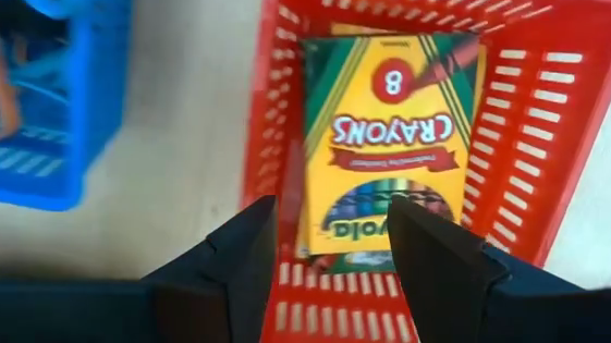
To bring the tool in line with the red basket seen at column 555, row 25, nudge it right.
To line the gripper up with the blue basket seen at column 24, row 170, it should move 4.4in left and 0.2in up.
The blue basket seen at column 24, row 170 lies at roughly 5.1in from the camera.
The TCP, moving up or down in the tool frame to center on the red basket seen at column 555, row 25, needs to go 2.2in up.
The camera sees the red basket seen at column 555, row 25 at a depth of 4.7in.
